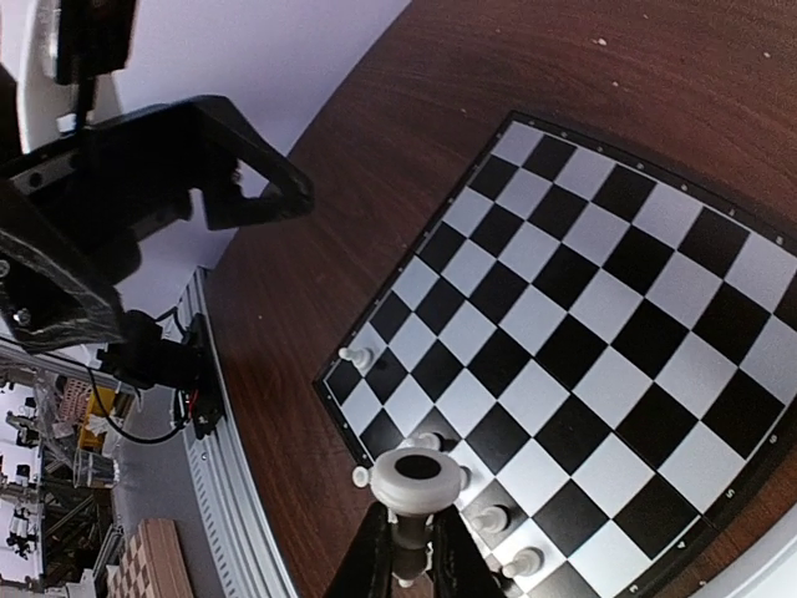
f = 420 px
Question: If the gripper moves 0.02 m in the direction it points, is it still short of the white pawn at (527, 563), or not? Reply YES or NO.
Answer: YES

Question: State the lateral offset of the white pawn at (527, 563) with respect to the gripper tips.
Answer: Right by 62 mm

